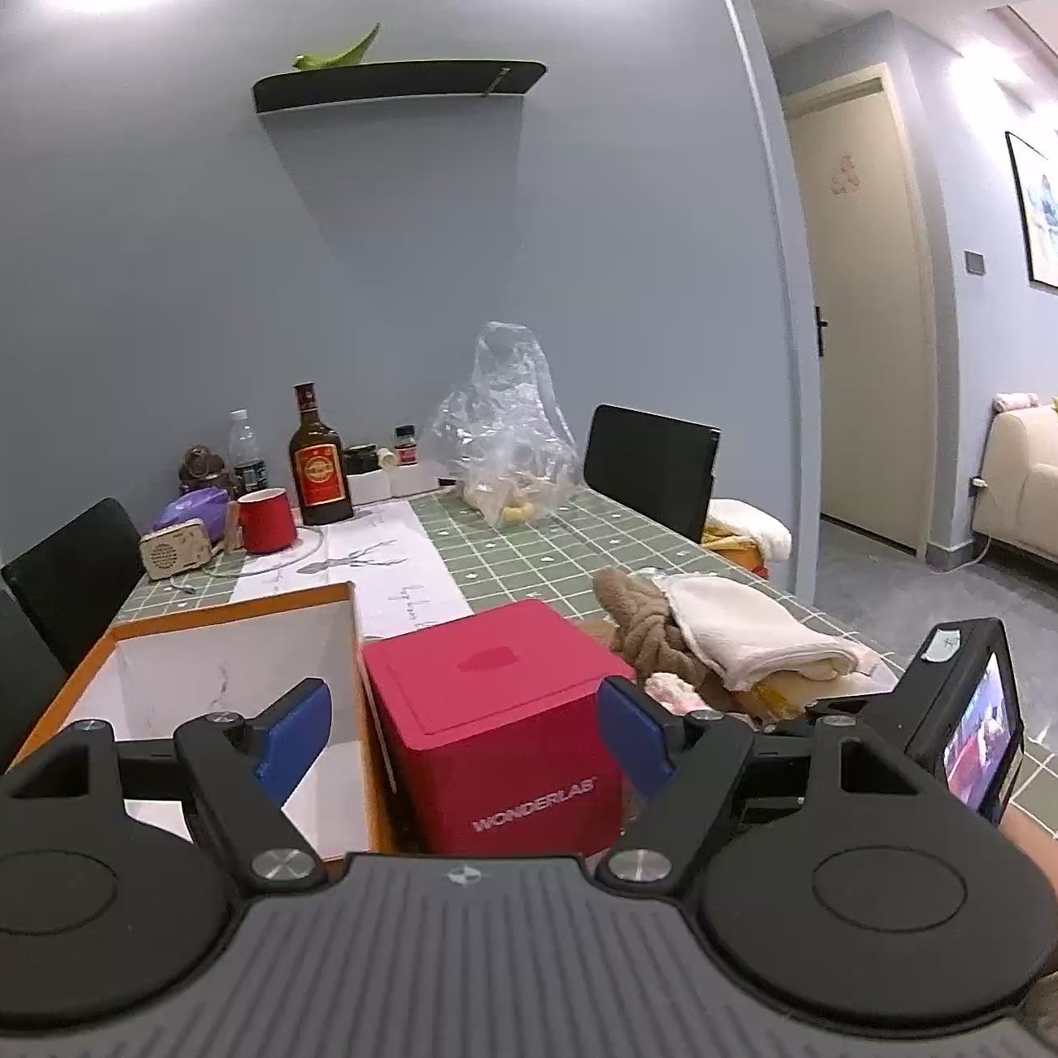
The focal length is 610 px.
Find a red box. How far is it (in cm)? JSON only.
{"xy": [503, 766], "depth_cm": 26.5}
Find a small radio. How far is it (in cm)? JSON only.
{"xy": [177, 548], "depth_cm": 89.3}
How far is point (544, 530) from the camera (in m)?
0.873
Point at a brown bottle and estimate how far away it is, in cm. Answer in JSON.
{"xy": [313, 446], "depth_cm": 102.2}
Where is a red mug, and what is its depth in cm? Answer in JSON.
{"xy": [268, 526], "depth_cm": 92.8}
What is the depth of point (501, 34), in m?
1.019
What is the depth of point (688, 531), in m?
0.837
